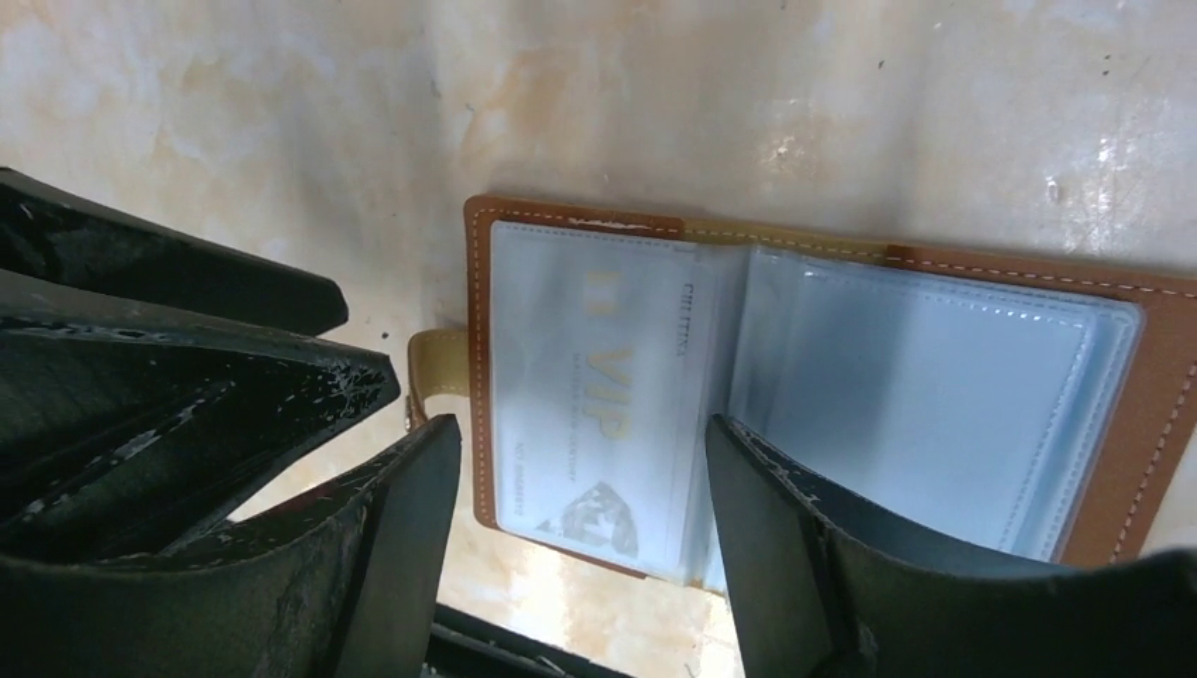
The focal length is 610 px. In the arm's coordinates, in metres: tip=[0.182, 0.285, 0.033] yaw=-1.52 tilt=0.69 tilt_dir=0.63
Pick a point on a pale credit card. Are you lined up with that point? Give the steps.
Pale credit card: at (593, 410)
Spot straight below the gripper: (603, 408)
Error right in the image ≈ -0.003 m
Error up in the image ≈ -0.001 m
Image right, in the arm's axes = (cos(yaw), sin(yaw)) = (cos(-1.52), sin(-1.52)) = (0.051, -0.999)
Image up, in the arm's axes = (-sin(yaw), cos(yaw)) = (0.999, 0.051)
Move = error right · image right + error up · image up = -0.003 · (0.051, -0.999) + (-0.001) · (0.999, 0.051) = (-0.001, 0.003) m
Target = tip + move = (0.182, 0.285) + (-0.001, 0.003) = (0.181, 0.288) m
Length of the move = √((-0.001)² + 0.003²) = 0.003 m
Lined up (within 0.02 m)? 0.003 < 0.02, so yes
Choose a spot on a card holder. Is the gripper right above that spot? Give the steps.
Card holder: at (1161, 410)
Spot straight below the gripper: (603, 408)
Error right in the image ≈ 0.114 m
Error up in the image ≈ 0.017 m
Image right, in the arm's axes = (cos(yaw), sin(yaw)) = (cos(-1.52), sin(-1.52)) = (0.051, -0.999)
Image up, in the arm's axes = (-sin(yaw), cos(yaw)) = (0.999, 0.051)
Move = error right · image right + error up · image up = 0.114 · (0.051, -0.999) + 0.017 · (0.999, 0.051) = (0.023, -0.113) m
Target = tip + move = (0.182, 0.285) + (0.023, -0.113) = (0.205, 0.172) m
Length of the move = √(0.023² + (-0.113)²) = 0.115 m
Lined up (within 0.02 m)? 0.115 ≥ 0.02, so no
